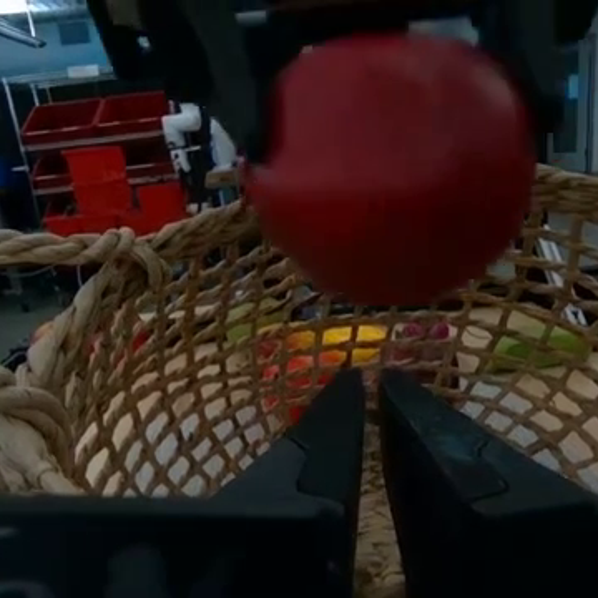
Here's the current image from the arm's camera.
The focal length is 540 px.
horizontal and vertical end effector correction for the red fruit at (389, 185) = 0 cm to the right, 4 cm up
